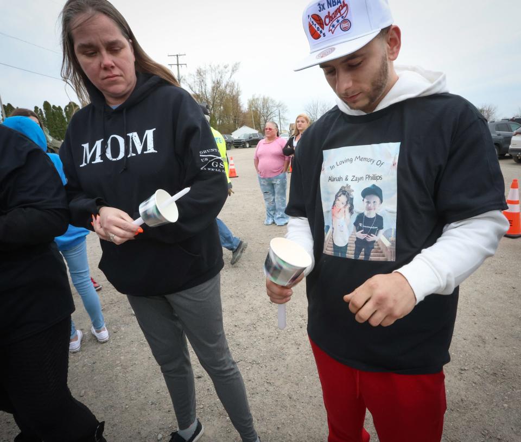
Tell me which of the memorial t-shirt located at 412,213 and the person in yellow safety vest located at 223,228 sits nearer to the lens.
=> the memorial t-shirt
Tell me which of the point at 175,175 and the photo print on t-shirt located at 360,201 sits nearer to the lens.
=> the photo print on t-shirt located at 360,201
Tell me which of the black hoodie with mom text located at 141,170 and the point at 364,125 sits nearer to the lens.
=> the point at 364,125
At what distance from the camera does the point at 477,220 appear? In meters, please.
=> approx. 0.83 meters
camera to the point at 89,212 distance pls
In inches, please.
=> approx. 45 inches
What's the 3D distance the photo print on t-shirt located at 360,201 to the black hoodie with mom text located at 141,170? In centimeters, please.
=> approx. 64 centimeters
